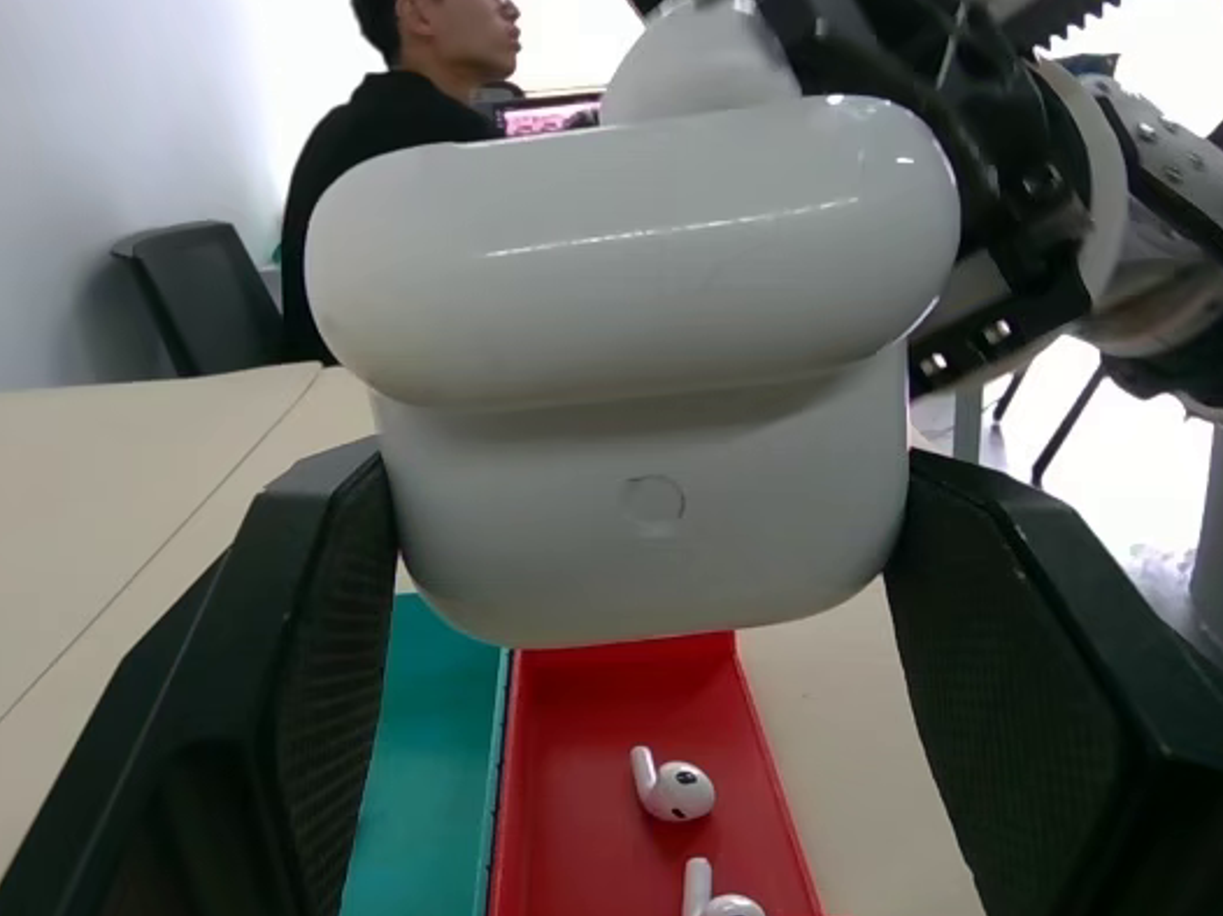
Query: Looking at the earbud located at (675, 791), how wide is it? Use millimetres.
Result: 18 millimetres.
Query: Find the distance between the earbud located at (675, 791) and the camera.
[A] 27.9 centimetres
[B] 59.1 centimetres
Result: [A]
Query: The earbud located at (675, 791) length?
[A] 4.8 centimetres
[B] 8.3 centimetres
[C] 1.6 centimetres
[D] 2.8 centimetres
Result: [D]
